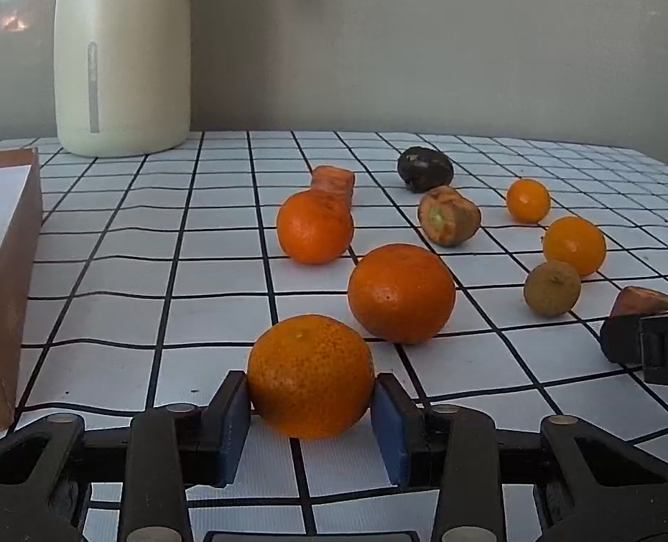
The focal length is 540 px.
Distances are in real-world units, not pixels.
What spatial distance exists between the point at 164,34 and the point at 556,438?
458mm

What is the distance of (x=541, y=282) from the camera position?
235mm

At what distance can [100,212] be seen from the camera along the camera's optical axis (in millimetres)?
332

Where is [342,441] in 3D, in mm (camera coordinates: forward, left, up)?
(165, -3, -54)

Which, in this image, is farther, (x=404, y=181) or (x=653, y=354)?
(x=404, y=181)

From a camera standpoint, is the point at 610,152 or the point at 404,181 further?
the point at 610,152

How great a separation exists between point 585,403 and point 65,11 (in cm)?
48.4

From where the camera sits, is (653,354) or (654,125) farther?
(654,125)

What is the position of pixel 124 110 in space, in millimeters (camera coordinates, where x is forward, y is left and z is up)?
(430, 182, 140)

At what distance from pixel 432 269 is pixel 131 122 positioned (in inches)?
13.40

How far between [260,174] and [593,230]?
0.835 ft

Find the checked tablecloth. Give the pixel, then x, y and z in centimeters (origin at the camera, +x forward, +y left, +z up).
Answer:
(169, 292), at (24.3, 7.7, -1.0)

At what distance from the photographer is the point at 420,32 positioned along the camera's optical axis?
1.928 ft

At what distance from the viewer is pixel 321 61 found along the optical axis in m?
0.585

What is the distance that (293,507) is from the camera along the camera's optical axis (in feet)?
0.456

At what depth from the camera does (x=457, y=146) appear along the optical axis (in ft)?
1.830

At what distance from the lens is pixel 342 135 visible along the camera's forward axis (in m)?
0.567

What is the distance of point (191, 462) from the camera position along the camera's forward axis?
99 mm
